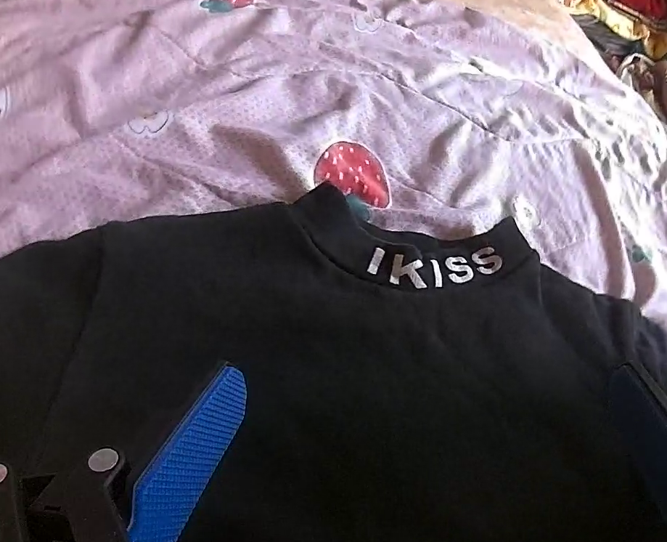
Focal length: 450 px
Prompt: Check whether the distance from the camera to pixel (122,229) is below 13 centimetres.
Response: No.

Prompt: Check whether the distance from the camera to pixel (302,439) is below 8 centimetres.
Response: No.

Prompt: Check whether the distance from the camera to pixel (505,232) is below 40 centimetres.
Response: Yes.

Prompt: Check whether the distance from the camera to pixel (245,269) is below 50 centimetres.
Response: Yes.

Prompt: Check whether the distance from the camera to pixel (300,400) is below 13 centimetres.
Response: No.

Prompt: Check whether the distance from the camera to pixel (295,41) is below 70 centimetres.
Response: Yes.

